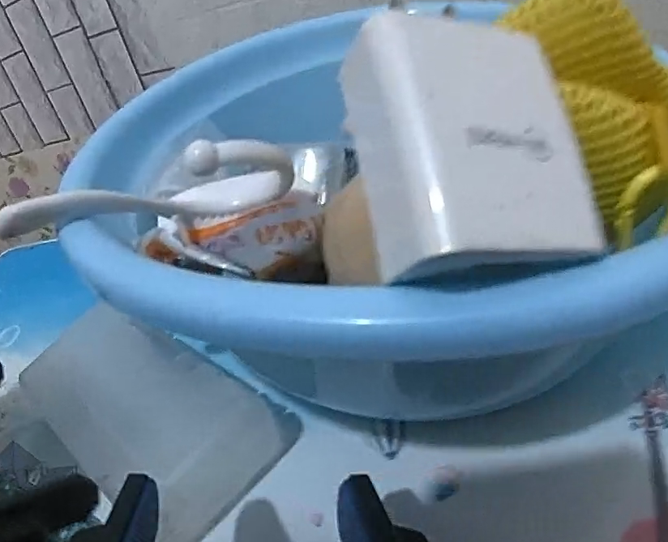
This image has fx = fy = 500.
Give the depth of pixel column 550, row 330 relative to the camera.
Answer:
about 76 mm
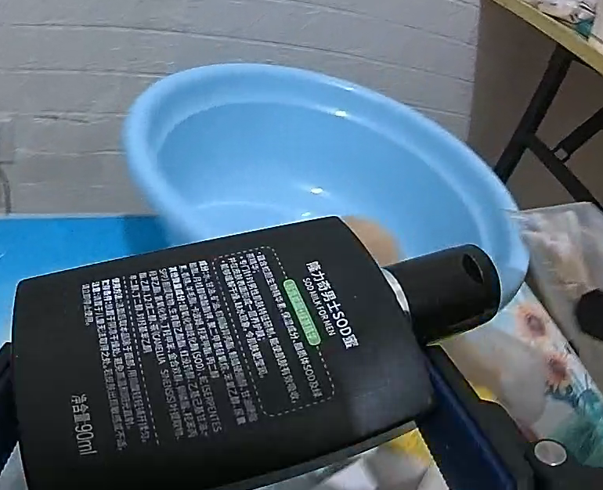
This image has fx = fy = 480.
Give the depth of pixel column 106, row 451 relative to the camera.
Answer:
about 80 mm
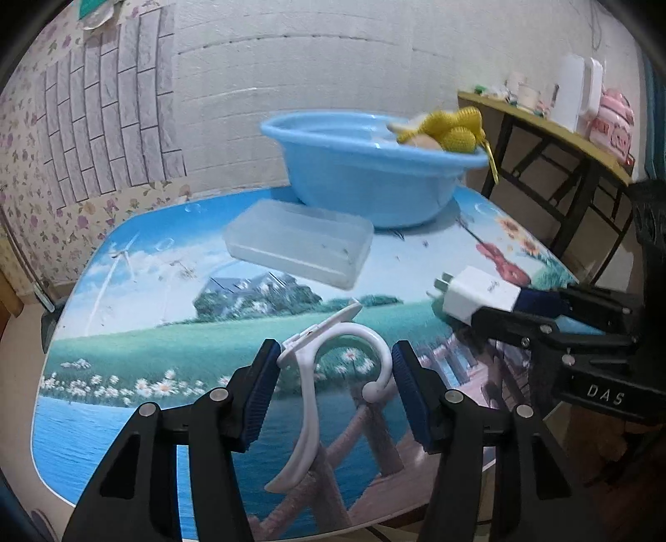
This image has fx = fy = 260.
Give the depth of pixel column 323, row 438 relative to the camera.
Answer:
about 110 mm
